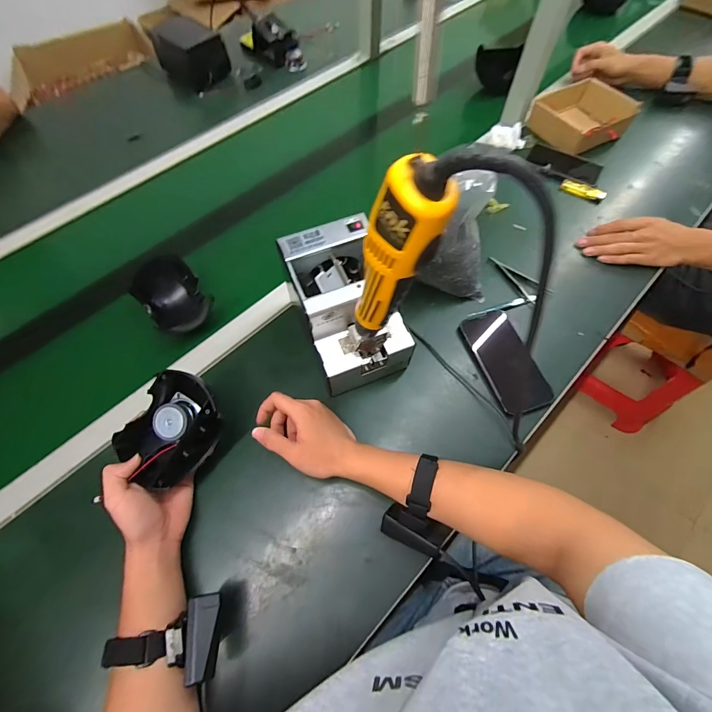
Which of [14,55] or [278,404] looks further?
[14,55]

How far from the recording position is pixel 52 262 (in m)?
0.67

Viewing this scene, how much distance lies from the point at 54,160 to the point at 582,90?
4.224 feet

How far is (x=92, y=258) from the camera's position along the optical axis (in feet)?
2.40

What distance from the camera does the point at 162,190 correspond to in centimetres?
79.2

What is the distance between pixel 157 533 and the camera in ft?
1.26

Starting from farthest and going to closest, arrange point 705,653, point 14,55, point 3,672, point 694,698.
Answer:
point 14,55 > point 3,672 > point 705,653 > point 694,698

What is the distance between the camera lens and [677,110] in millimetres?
831

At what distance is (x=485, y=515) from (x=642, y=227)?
56.5cm

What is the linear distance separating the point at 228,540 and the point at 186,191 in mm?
756

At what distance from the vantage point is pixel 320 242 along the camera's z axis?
455 mm

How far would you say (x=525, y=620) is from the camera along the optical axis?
24.5cm

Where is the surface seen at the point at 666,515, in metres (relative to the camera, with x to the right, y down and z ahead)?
(0.991, 0.509, 1.147)

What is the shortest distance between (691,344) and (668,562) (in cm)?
91.0

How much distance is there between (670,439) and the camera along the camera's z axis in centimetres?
117.5

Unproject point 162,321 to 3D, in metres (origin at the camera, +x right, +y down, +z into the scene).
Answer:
(-0.275, -0.048, 0.510)

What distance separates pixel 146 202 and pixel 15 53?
144.8 cm

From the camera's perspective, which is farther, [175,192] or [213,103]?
[213,103]

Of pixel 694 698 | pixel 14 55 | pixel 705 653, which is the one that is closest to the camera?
pixel 694 698

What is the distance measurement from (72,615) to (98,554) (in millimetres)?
71

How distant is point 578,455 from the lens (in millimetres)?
1211

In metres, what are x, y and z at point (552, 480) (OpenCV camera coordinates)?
(0.653, 0.414, 1.195)

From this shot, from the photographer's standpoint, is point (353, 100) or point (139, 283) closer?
point (139, 283)
